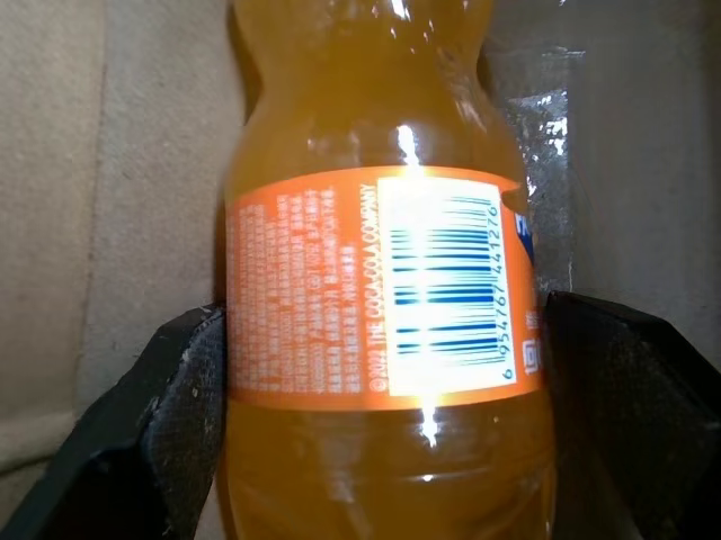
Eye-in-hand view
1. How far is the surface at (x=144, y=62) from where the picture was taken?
9.1 centimetres
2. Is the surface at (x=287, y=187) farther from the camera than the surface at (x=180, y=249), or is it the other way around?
the surface at (x=180, y=249)
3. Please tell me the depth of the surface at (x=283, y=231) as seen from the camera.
7.1 centimetres
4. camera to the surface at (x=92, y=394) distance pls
8.0 centimetres
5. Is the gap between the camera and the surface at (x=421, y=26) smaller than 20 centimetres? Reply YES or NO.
YES
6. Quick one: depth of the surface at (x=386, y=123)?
7.2 centimetres
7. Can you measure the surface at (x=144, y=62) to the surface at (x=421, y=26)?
5.7 centimetres
